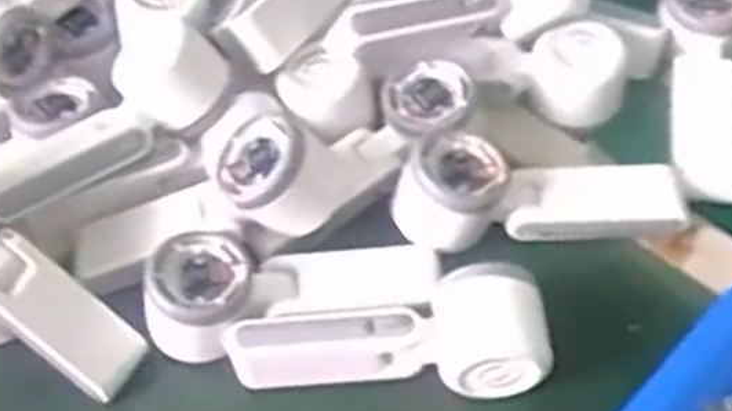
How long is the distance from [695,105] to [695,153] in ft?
0.13

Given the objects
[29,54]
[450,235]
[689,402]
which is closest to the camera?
[689,402]

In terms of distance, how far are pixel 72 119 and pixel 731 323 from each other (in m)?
0.41

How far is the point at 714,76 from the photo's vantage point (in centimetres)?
74.1

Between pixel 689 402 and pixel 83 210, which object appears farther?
pixel 83 210

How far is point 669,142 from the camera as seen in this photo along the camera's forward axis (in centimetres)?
71.1

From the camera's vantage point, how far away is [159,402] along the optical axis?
0.63 meters

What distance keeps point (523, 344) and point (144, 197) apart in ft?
0.83

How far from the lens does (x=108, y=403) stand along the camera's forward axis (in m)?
0.63

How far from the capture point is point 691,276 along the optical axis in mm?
664

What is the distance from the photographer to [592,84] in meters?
0.71

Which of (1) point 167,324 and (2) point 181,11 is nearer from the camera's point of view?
(1) point 167,324

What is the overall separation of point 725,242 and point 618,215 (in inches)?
2.75

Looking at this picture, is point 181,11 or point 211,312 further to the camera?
point 181,11

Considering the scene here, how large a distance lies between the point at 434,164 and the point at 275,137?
96 millimetres

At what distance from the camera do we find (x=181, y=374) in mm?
637

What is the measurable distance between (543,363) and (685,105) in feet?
0.75

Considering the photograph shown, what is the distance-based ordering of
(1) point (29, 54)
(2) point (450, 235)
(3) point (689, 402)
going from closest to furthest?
(3) point (689, 402), (2) point (450, 235), (1) point (29, 54)

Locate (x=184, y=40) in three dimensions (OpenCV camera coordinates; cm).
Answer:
(-11.1, -10.1, 66.5)

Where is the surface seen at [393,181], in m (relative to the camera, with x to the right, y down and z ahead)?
(0.017, -0.015, 0.677)

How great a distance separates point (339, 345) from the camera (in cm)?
59.9

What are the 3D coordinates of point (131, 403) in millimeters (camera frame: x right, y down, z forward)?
(-135, 114, 632)

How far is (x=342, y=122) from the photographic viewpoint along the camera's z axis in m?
0.70
